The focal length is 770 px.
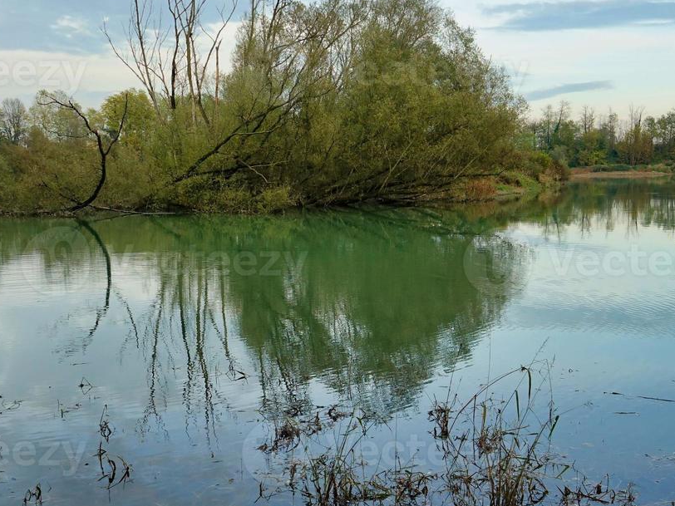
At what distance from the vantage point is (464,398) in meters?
6.09

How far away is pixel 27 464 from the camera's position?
186 inches

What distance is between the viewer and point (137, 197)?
81.3 ft

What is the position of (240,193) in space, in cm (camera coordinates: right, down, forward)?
(-302, -186, 2427)

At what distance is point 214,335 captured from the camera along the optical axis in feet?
26.9

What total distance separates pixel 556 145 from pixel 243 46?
54.4m

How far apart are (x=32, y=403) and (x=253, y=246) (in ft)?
34.2

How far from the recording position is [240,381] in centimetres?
651

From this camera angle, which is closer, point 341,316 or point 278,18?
point 341,316

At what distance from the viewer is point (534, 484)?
4406 mm

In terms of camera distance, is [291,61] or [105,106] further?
[105,106]

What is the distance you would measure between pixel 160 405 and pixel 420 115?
23.0 meters

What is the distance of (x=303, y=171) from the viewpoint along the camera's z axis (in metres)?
26.9

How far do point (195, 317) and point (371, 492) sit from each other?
17.0ft

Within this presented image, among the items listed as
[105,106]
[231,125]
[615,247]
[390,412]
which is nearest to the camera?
[390,412]

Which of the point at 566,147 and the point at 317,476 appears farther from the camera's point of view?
the point at 566,147

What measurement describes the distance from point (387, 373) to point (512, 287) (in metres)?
4.75

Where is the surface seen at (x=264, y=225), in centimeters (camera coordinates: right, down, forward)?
(-198, -74, 2112)

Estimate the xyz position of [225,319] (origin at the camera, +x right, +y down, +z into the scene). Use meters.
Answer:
(-1.30, 0.77, 8.96)

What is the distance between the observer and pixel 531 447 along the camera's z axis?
463 centimetres

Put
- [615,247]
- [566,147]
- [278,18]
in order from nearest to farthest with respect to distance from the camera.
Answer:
[615,247]
[278,18]
[566,147]

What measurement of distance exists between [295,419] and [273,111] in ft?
64.5

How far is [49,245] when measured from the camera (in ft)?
54.8
